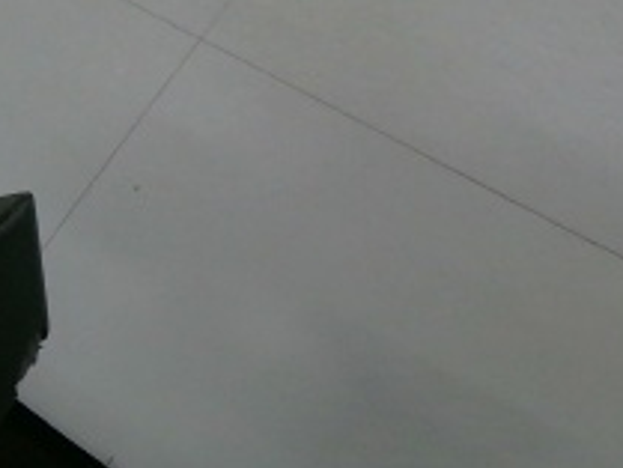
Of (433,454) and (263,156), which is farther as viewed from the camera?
(263,156)

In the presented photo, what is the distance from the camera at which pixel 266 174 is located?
0.576ft

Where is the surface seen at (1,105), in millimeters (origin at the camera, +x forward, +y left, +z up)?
(183, 91, 38)

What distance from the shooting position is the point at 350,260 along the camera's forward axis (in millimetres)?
168

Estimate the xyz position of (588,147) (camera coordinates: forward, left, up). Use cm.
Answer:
(17.6, -7.4, 2.3)

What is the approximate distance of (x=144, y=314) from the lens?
165mm

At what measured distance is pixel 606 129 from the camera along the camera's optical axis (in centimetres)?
17.7

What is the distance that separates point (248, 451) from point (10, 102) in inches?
4.70

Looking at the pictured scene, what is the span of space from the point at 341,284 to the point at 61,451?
0.262 feet

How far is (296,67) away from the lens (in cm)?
18.5

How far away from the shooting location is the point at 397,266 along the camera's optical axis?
0.550 ft

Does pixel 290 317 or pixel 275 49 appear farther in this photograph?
pixel 275 49

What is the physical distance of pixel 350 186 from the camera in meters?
0.17

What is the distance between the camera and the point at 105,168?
0.18 m

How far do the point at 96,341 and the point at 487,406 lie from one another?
0.10 meters

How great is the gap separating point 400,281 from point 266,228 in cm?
3.7

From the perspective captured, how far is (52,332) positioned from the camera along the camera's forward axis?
0.17 m

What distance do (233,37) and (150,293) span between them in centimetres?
7.9

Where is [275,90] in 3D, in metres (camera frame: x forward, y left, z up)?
(0.183, 0.010, 0.041)

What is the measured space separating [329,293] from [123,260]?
0.179 ft

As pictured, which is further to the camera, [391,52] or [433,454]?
[391,52]
